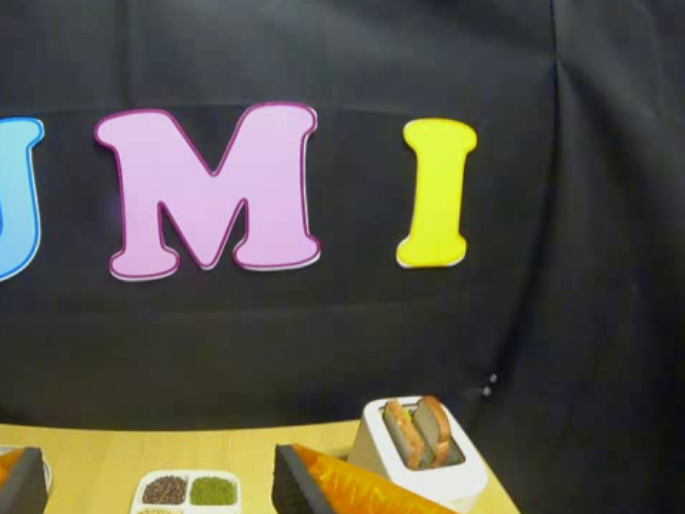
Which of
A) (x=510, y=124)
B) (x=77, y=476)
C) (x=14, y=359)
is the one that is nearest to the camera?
(x=77, y=476)

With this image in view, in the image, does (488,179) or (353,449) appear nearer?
(353,449)

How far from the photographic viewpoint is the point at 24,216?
0.63 meters

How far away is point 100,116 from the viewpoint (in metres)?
0.64

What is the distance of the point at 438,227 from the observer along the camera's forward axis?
2.856 ft

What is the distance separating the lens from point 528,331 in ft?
3.24

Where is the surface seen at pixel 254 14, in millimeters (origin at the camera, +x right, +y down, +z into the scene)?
(-105, -459, 675)

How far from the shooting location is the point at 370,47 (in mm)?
749

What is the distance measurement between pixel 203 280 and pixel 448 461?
505 millimetres

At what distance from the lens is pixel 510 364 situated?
1.02m

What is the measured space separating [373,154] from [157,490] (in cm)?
71.0

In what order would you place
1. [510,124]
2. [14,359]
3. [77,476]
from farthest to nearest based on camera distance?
[510,124]
[14,359]
[77,476]

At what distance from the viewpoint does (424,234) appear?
0.86m

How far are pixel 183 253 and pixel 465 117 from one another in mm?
594

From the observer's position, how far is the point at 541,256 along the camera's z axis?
0.97 m

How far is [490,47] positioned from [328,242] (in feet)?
1.84

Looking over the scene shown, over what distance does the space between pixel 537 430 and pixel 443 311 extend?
0.41 meters

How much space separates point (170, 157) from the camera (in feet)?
2.25

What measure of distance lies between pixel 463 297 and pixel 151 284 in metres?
0.60

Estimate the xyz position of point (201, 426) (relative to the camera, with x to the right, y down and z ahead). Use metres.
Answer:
(-0.254, 0.381, 0.829)

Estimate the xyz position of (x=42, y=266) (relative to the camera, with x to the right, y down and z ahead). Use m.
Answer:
(-0.491, 0.015, 0.658)

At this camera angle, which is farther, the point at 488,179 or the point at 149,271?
the point at 488,179

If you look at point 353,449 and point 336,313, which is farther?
point 336,313
